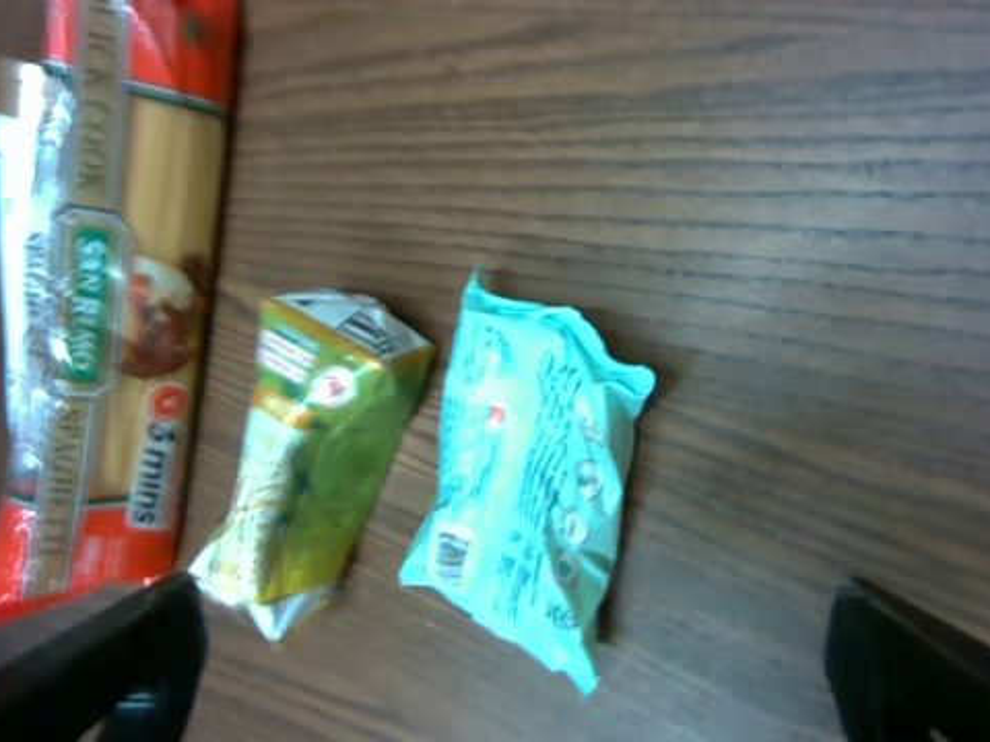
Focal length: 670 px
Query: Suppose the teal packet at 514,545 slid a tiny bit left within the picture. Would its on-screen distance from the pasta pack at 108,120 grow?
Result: No
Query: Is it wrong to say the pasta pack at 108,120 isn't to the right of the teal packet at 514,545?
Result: No
